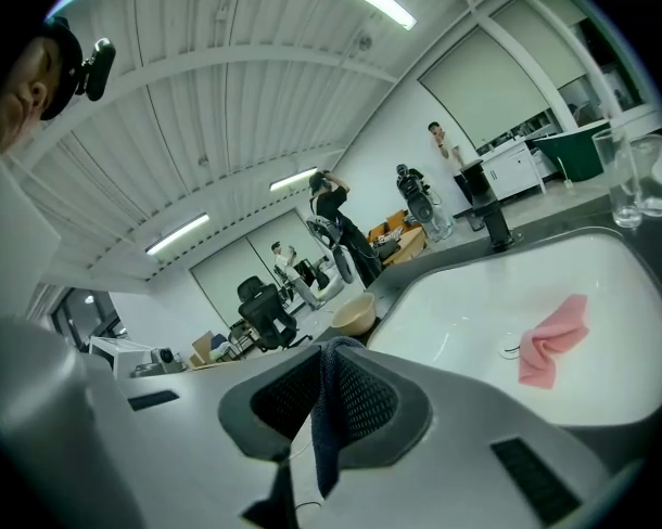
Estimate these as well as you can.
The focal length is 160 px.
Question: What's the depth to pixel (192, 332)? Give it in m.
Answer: 3.16 m

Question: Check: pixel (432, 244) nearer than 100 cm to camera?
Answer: no

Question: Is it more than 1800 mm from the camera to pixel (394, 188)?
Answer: yes

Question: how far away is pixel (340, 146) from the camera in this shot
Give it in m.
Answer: 3.41 m

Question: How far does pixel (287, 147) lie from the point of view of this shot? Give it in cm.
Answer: 260 cm

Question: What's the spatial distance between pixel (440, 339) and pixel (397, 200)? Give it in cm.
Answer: 384 cm

